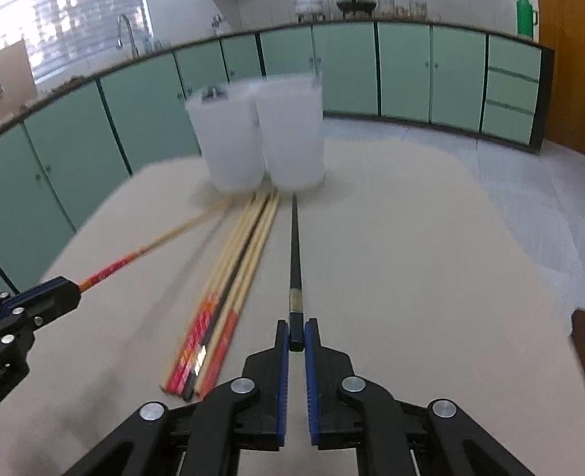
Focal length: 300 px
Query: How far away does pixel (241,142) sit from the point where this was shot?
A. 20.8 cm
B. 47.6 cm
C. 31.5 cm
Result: C.
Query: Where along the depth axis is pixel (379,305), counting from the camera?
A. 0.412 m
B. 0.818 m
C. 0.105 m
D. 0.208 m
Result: D.
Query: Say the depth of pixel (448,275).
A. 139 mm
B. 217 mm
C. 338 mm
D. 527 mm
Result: B.
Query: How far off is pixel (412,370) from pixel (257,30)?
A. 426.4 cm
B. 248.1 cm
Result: B.
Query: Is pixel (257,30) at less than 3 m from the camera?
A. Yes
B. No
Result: A.
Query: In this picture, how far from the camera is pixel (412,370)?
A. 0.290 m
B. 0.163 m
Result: B.
